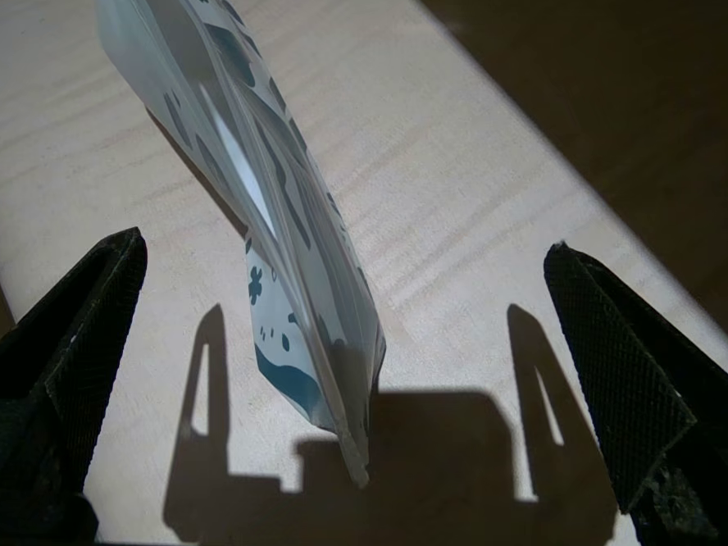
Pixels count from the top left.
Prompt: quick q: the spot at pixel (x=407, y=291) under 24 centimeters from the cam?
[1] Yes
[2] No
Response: [1]

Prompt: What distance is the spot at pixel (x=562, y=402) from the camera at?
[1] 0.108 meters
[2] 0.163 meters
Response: [2]

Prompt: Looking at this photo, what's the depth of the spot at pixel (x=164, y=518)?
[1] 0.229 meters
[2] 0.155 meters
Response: [2]

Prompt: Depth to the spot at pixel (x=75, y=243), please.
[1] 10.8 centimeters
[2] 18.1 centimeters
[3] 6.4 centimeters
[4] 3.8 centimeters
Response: [2]

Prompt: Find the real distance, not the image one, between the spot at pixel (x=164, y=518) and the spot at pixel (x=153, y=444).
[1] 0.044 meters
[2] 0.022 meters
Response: [2]

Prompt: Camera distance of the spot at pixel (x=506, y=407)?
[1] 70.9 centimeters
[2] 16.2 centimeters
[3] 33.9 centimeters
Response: [2]

